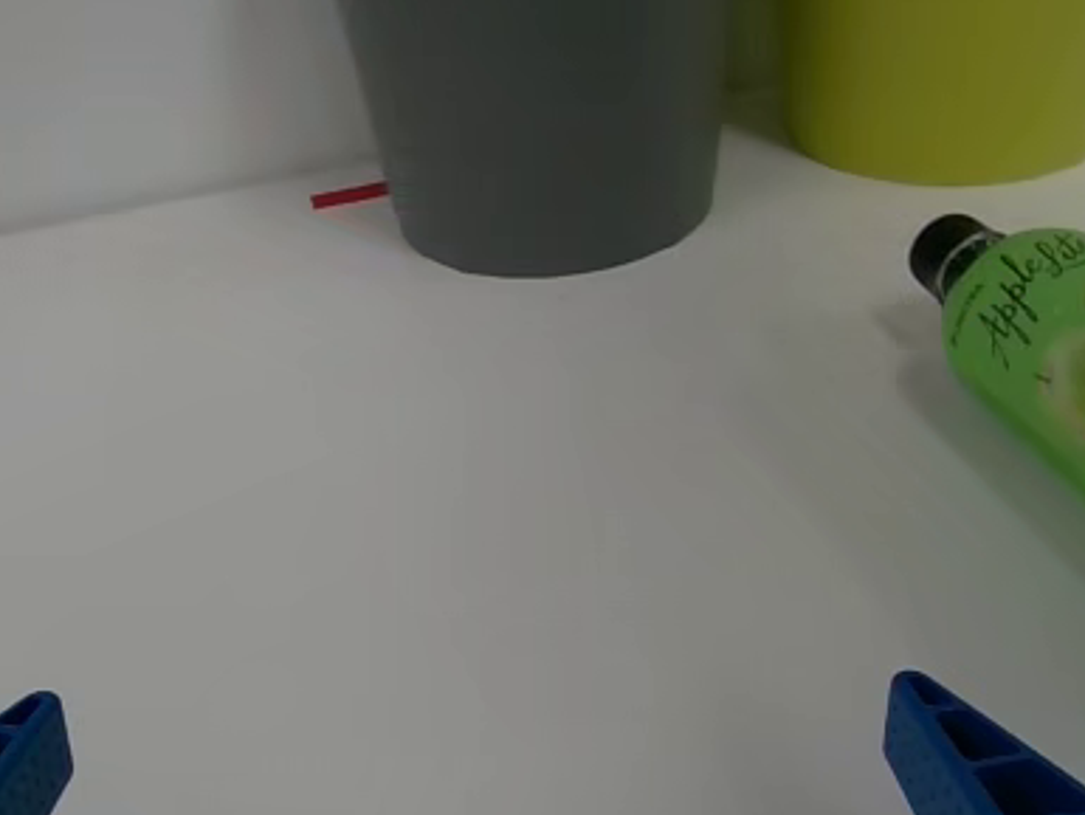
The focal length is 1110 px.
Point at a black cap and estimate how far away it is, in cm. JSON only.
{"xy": [948, 246], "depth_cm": 39.4}
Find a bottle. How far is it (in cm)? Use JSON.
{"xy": [1080, 348], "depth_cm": 31.6}
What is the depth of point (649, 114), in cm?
45.4
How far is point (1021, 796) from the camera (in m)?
0.12
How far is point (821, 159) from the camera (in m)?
0.56
